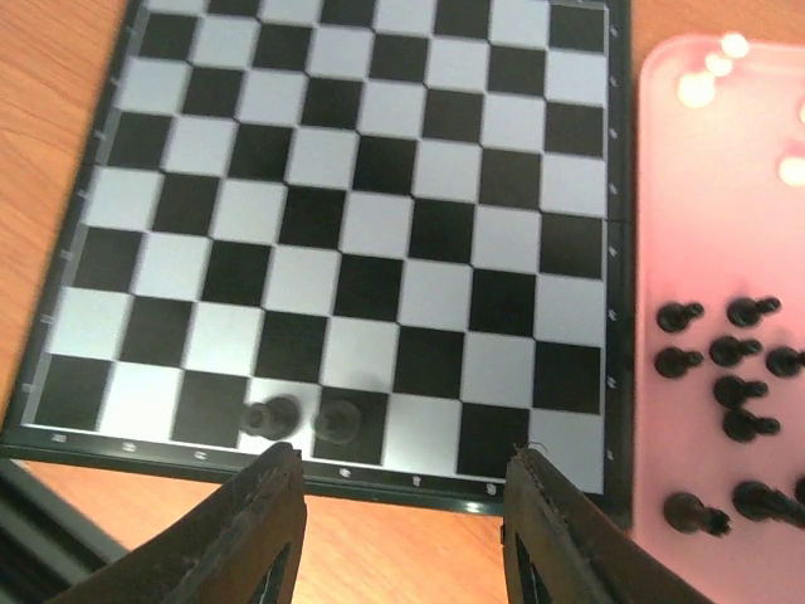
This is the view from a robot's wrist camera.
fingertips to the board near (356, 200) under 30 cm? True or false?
True
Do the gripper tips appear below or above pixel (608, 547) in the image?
Above
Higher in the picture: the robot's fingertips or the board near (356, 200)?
The board near (356, 200)
